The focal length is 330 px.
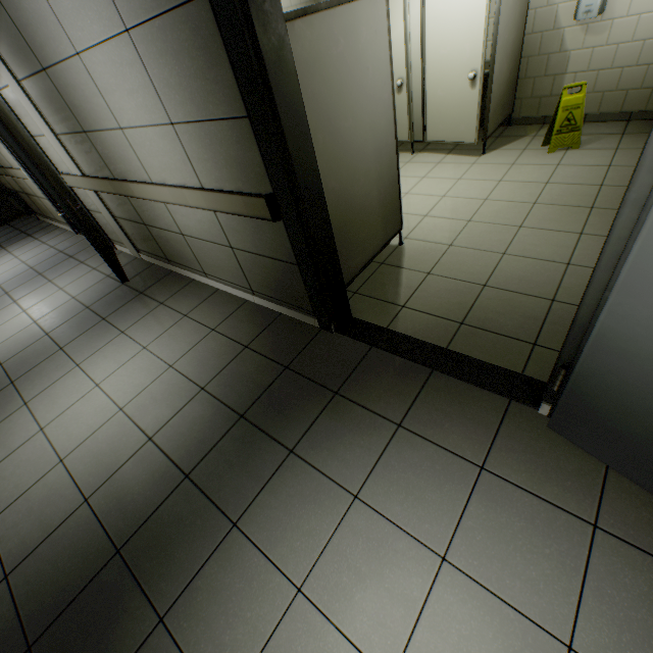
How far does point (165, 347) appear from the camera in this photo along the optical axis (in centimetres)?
314

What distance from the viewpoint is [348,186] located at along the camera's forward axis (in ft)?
8.18

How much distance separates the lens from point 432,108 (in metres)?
4.67

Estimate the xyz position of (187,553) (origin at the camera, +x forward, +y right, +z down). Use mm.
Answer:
(1802, -769, 1253)

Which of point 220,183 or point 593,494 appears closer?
point 593,494

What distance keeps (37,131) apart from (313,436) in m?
4.89

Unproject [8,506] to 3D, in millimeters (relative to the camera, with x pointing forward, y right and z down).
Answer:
(2266, -2205, 1250)

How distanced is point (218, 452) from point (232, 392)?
485 millimetres

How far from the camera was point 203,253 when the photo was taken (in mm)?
3354

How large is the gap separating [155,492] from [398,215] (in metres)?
3.05

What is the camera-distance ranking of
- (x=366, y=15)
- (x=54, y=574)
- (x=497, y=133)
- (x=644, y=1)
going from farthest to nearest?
(x=497, y=133) > (x=644, y=1) > (x=366, y=15) > (x=54, y=574)

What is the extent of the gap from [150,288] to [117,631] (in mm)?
3327

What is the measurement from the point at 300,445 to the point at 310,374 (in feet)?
1.84

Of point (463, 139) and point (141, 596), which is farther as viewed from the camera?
point (463, 139)

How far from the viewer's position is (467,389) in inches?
84.0

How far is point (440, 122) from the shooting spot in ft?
15.4

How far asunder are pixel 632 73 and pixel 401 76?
288cm

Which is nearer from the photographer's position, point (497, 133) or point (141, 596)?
point (141, 596)

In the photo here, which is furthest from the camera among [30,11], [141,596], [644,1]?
[644,1]

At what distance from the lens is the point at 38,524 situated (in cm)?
212

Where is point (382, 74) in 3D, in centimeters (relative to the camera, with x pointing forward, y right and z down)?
(241, 41, -186)

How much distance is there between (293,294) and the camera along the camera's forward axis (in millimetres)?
2793

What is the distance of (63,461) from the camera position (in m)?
2.44
